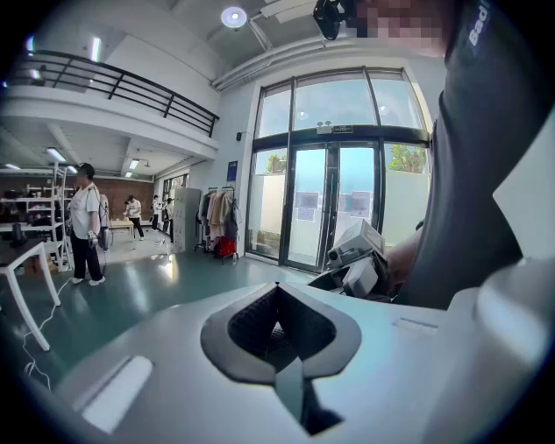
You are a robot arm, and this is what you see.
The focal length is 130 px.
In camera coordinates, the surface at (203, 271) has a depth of 1976 mm.
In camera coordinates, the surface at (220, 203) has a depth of 2328 mm.
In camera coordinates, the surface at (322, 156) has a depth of 2070 mm.
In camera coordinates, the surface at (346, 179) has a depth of 1918 mm.
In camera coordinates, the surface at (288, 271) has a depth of 2304 mm.
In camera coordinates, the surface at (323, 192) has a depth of 2119 mm.
